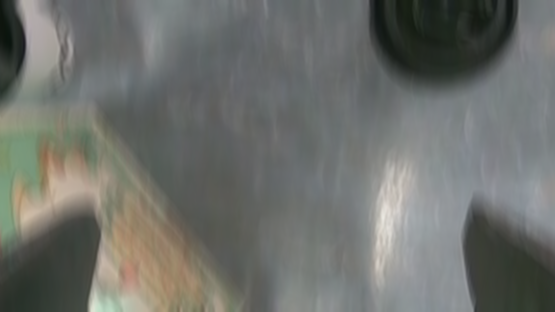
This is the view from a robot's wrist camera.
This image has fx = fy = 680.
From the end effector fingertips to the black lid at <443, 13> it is 28.5 cm.
